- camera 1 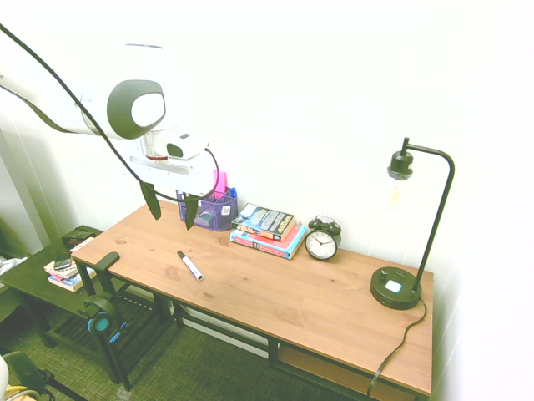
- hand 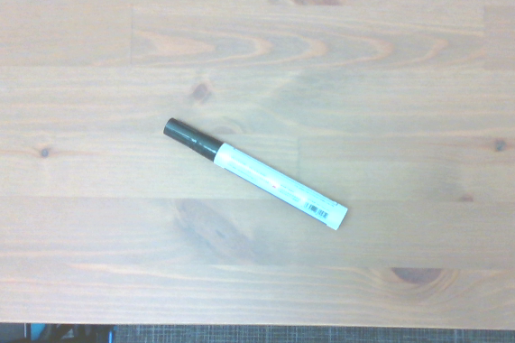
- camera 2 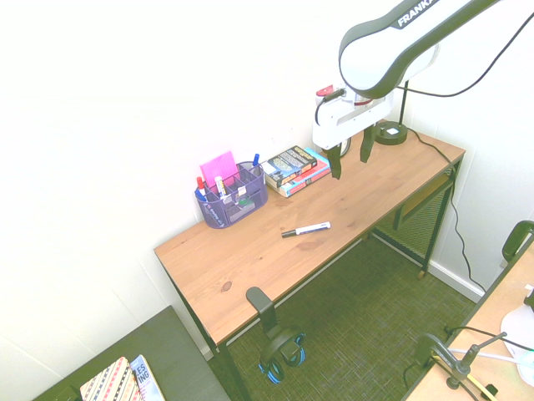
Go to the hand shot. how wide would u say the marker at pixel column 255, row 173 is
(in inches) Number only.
0.6

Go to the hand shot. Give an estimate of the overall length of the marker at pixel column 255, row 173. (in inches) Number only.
5.2

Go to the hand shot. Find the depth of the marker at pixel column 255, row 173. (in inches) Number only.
13.9

